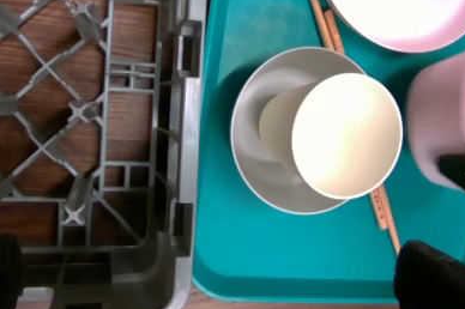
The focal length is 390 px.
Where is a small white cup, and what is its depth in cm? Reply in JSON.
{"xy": [331, 128], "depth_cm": 23.6}
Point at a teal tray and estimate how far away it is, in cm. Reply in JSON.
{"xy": [275, 255], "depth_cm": 32.6}
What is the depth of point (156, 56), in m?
0.286
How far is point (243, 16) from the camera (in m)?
0.309
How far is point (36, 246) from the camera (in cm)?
27.2
